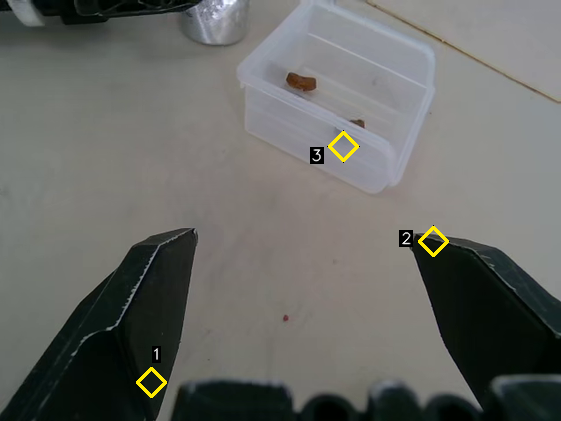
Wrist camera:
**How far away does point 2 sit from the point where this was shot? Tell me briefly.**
Point 2 sits about 0.092 m away.

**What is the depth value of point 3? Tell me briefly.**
Somewhere near 0.216 m.

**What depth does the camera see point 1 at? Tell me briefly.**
Its depth is about 0.067 m.

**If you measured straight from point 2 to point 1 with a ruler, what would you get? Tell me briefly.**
About 0.075 m, straight-line.

